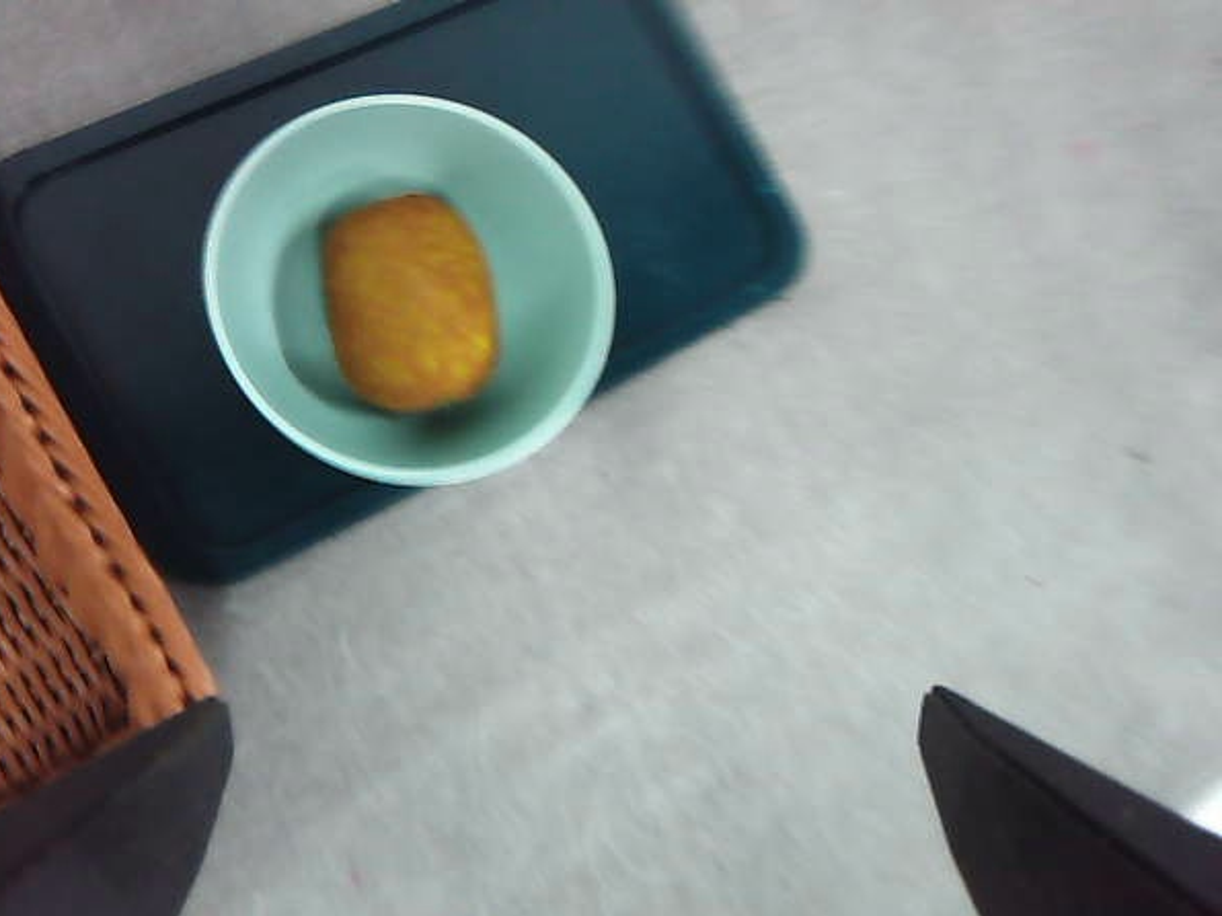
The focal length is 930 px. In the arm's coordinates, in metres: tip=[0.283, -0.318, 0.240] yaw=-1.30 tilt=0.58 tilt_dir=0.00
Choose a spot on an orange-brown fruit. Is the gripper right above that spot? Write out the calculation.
Orange-brown fruit: pixel (411, 302)
Where the gripper would land: (479, 697)
Offset right in the image: about -0.027 m
Offset up in the image: about 0.125 m
Image right, in the arm's axes = (cos(yaw), sin(yaw)) = (cos(-1.30), sin(-1.30)) = (0.267, -0.964)
Image up, in the arm's axes = (-sin(yaw), cos(yaw)) = (0.964, 0.267)
Move = offset right * image right + offset up * image up = -0.027 * (0.267, -0.964) + 0.125 * (0.964, 0.267) = (0.113, 0.059) m
Target = tip + move = (0.283, -0.318) + (0.113, 0.059) = (0.396, -0.259) m
Length of the move = sqrt(0.113^2 + 0.059^2) = 0.127 m
Lined up (within 0.02 m)? 0.127 >= 0.02, so no
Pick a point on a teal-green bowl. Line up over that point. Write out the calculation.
Teal-green bowl: pixel (571, 278)
Where the gripper would land: (479, 697)
Offset right in the image: about 0.026 m
Offset up in the image: about 0.138 m
Image right, in the arm's axes = (cos(yaw), sin(yaw)) = (cos(-1.30), sin(-1.30)) = (0.267, -0.964)
Image up, in the arm's axes = (-sin(yaw), cos(yaw)) = (0.964, 0.267)
Move = offset right * image right + offset up * image up = 0.026 * (0.267, -0.964) + 0.138 * (0.964, 0.267) = (0.140, 0.012) m
Target = tip + move = (0.283, -0.318) + (0.140, 0.012) = (0.423, -0.306) m
Length of the move = sqrt(0.140^2 + 0.012^2) = 0.141 m
Lined up already (within 0.02 m)? 0.141 >= 0.02, so no
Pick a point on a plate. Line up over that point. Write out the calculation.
Plate: pixel (709, 185)
Where the gripper would land: (479, 697)
Offset right in the image: about 0.088 m
Offset up in the image: about 0.200 m
Image right, in the arm's axes = (cos(yaw), sin(yaw)) = (cos(-1.30), sin(-1.30)) = (0.267, -0.964)
Image up, in the arm's axes = (-sin(yaw), cos(yaw)) = (0.964, 0.267)
Move = offset right * image right + offset up * image up = 0.088 * (0.267, -0.964) + 0.200 * (0.964, 0.267) = (0.216, -0.031) m
Target = tip + move = (0.283, -0.318) + (0.216, -0.031) = (0.499, -0.349) m
Length of the move = sqrt(0.216^2 + (-0.031)^2) = 0.218 m
Lined up already (within 0.02 m)? 0.218 >= 0.02, so no
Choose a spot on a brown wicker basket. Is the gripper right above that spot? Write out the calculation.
Brown wicker basket: pixel (31, 555)
Where the gripper would land: (479, 697)
Offset right in the image: about -0.144 m
Offset up in the image: about 0.046 m
Image right, in the arm's axes = (cos(yaw), sin(yaw)) = (cos(-1.30), sin(-1.30)) = (0.267, -0.964)
Image up, in the arm's axes = (-sin(yaw), cos(yaw)) = (0.964, 0.267)
Move = offset right * image right + offset up * image up = -0.144 * (0.267, -0.964) + 0.046 * (0.964, 0.267) = (0.006, 0.151) m
Target = tip + move = (0.283, -0.318) + (0.006, 0.151) = (0.289, -0.167) m
Length of the move = sqrt(0.006^2 + 0.151^2) = 0.151 m
Lined up (within 0.02 m)? 0.151 >= 0.02, so no
